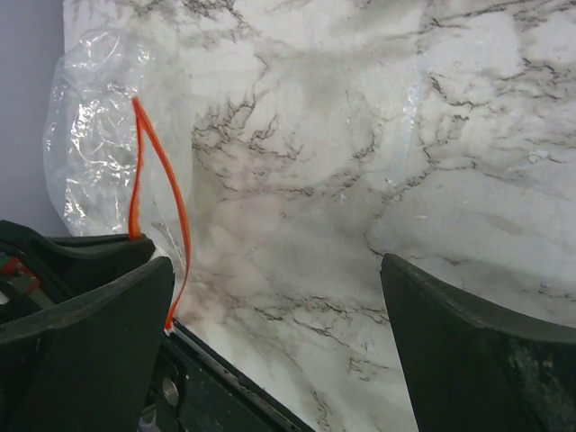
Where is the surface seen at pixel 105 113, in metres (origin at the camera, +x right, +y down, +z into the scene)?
(-0.224, -0.126, 0.425)

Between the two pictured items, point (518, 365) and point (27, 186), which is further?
point (27, 186)

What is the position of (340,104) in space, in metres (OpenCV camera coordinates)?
(0.031, -0.069, 0.214)

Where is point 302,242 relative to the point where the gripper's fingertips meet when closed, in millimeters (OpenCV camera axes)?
(15, -3, 97)

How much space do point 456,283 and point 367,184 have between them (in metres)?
0.073

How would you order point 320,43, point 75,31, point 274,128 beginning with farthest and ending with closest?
point 75,31 > point 274,128 > point 320,43

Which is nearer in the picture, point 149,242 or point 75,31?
point 149,242

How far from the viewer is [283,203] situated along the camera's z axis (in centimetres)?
25.3

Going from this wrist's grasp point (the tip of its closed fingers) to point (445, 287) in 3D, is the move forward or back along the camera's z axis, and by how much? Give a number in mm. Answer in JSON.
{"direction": "back", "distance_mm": 45}

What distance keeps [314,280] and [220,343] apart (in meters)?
0.135

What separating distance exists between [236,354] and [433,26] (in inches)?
11.04

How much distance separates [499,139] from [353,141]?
7.8 cm

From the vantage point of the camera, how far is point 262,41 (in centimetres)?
24.9

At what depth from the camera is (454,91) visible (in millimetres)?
172

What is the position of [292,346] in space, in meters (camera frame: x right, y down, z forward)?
(0.001, 0.096, 0.264)

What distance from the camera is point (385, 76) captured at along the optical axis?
0.635ft

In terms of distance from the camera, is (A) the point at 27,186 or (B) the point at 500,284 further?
(A) the point at 27,186

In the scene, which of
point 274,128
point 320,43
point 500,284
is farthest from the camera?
point 274,128

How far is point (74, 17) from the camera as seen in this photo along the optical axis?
1.489ft

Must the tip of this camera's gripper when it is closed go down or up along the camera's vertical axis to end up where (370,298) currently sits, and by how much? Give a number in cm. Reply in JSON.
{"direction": "down", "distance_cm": 2.9}

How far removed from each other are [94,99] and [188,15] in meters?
0.216

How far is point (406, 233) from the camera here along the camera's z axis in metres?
0.196

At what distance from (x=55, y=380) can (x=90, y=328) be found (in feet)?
0.048

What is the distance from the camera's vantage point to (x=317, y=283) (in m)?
0.242

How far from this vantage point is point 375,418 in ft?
0.731

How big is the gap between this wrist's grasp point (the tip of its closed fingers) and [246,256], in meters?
0.141

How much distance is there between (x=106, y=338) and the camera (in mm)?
94
